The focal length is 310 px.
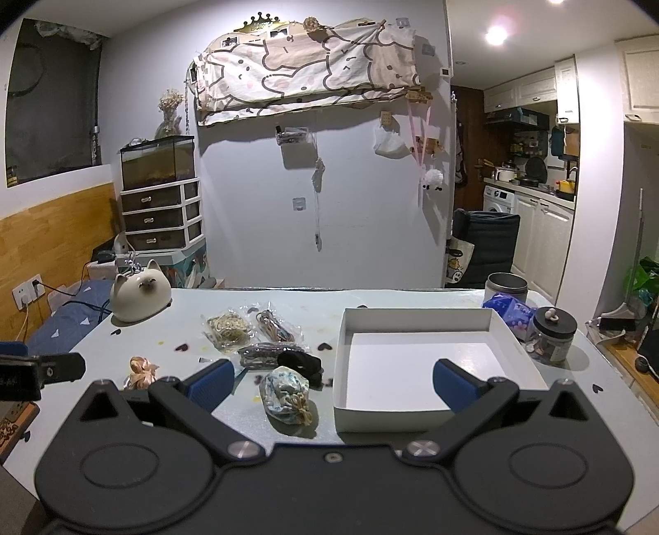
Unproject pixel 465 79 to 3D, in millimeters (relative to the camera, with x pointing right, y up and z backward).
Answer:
(1317, 2114, -2399)

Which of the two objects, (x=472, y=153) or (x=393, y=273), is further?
(x=472, y=153)

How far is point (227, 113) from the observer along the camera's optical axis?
1112 mm

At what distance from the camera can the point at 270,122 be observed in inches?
45.86

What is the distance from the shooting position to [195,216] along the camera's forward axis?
127.2cm

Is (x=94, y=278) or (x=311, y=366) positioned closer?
(x=311, y=366)

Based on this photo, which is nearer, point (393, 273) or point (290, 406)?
point (290, 406)

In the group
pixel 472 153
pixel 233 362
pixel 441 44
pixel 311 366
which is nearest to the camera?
pixel 311 366

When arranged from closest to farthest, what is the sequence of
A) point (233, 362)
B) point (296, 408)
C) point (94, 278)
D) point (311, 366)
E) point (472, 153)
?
point (296, 408) → point (311, 366) → point (233, 362) → point (94, 278) → point (472, 153)

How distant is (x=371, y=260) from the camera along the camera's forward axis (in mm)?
1408

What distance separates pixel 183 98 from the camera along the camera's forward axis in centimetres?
105.8

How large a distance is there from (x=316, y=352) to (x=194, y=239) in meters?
0.992

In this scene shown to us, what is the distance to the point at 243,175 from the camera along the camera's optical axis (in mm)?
1275

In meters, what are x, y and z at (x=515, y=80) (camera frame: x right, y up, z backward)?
(1.687, 1.937, -2.016)

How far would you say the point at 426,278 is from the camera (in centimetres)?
143.5

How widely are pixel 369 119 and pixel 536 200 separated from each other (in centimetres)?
174.1

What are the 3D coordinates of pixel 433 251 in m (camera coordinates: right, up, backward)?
(0.457, 0.164, -1.380)

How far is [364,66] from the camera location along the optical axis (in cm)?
102.5

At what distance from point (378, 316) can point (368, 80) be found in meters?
1.002

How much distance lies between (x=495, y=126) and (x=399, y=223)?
8.719 ft

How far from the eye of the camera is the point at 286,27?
0.963m

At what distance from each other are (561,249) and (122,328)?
8.071 ft

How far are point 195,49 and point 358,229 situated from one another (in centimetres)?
120.2
